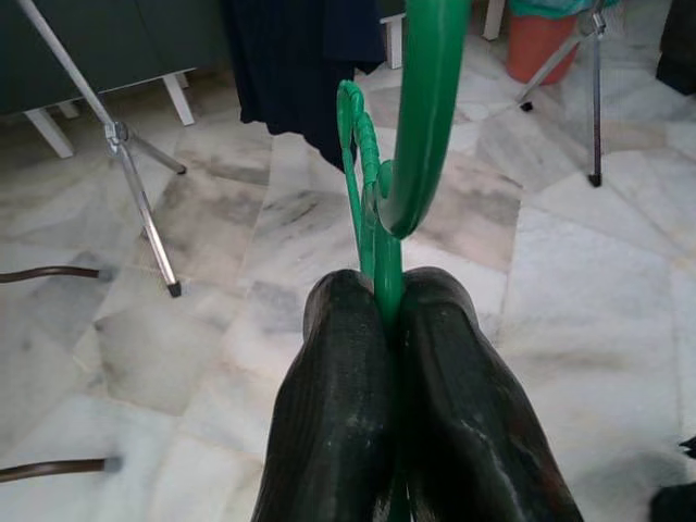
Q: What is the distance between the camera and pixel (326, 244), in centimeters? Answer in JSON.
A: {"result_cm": 106}
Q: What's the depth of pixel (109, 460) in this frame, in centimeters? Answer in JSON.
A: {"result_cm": 78}
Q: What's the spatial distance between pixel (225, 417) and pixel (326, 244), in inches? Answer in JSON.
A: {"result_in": 18}
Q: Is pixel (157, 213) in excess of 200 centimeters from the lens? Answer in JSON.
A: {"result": false}
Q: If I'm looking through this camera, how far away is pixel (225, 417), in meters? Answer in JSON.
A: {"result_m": 0.82}
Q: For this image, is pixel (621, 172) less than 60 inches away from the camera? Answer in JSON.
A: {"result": true}
